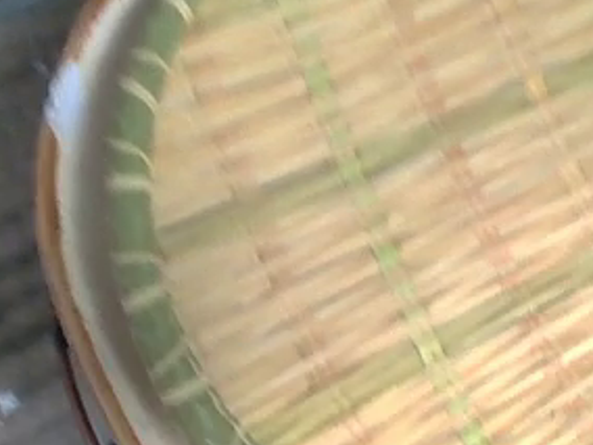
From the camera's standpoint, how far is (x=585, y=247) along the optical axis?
0.680 feet

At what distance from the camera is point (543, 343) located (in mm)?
200

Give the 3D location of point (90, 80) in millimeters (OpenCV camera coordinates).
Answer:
(-44, -30, 173)

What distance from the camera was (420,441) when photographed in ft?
0.60

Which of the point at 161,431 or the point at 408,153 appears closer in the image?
the point at 161,431

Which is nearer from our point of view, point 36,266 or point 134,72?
point 134,72

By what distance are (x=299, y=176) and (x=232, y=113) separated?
0.069ft

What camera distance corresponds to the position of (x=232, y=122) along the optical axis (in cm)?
18.2

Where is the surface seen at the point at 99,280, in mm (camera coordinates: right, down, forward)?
(-41, 12, 166)

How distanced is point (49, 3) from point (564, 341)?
0.509 ft

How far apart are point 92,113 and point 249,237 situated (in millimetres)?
43

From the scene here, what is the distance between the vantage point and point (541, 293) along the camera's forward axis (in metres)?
0.20

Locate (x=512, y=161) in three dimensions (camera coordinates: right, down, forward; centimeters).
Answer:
(5.3, -1.5, 20.6)

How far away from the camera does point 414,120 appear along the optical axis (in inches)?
7.87

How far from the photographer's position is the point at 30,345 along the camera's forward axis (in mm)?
195

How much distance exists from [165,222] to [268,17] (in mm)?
53

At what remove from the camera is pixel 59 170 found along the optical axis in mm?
170

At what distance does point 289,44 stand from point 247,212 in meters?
0.04

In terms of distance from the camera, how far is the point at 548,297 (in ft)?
0.67

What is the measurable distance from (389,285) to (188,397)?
0.06 metres
